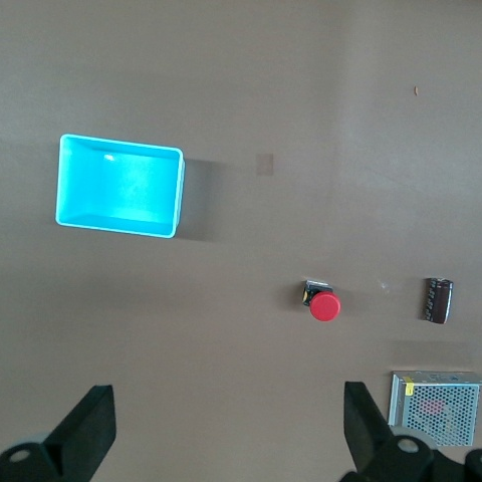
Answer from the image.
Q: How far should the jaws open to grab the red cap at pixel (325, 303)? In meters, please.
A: Around 0.038 meters.
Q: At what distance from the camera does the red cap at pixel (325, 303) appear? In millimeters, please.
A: Around 491 millimeters.
